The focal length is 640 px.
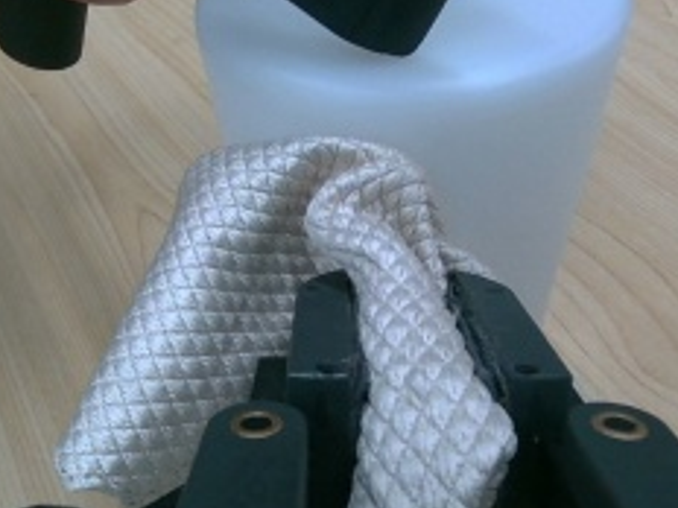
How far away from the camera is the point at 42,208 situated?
267 mm

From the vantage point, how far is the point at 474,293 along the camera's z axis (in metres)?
0.094

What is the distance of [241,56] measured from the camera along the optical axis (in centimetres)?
11.2

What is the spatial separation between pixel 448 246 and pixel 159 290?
4.6 cm

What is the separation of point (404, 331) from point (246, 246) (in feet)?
0.095

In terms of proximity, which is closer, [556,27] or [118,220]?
[556,27]

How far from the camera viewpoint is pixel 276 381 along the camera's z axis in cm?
8.6

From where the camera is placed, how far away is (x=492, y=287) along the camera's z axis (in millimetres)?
95

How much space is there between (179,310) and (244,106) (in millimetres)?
32

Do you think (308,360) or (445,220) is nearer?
(308,360)

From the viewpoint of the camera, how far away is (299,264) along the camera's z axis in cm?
10.1

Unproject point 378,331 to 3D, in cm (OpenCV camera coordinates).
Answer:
(0.5, 1.0, 8.3)

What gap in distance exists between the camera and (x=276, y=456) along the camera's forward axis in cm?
6.3

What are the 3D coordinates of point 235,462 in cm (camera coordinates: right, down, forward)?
(-1.0, 2.1, 6.2)

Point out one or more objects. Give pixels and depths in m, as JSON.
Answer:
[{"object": "bunched white quilted cloth", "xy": [208, 313], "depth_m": 0.095}]

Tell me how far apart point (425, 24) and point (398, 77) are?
0.012m

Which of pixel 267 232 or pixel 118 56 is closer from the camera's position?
pixel 267 232

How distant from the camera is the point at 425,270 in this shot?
92 millimetres
